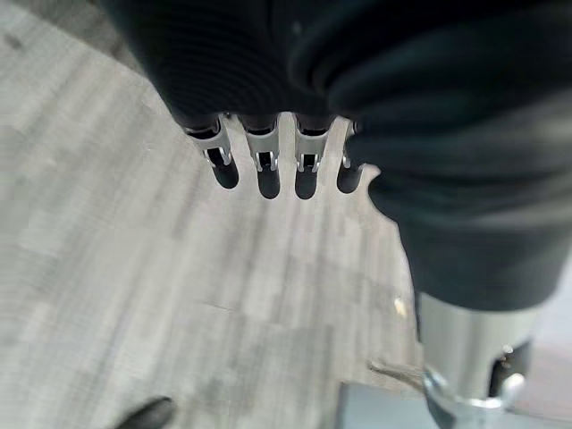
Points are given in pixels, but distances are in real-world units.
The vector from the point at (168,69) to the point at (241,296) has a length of 69.8 centimetres.
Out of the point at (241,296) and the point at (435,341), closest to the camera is the point at (435,341).
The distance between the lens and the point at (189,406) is 59.2 centimetres.
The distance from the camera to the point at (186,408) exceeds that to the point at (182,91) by 51.6 centimetres.
